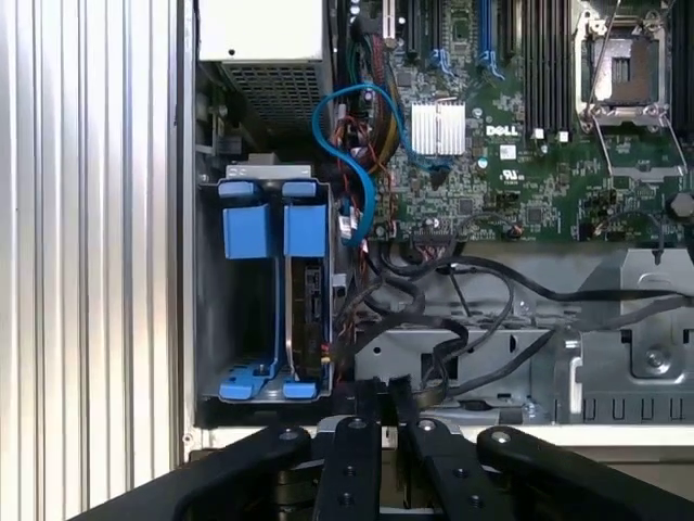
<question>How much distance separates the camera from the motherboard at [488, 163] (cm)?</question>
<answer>I'd say 35.6 centimetres.</answer>
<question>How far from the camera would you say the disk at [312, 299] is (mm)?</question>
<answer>Roughly 226 millimetres.</answer>
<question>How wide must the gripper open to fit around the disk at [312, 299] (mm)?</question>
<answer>Probably around 17 millimetres.</answer>
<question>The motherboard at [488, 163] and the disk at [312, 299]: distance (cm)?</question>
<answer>Approximately 21.4 centimetres.</answer>
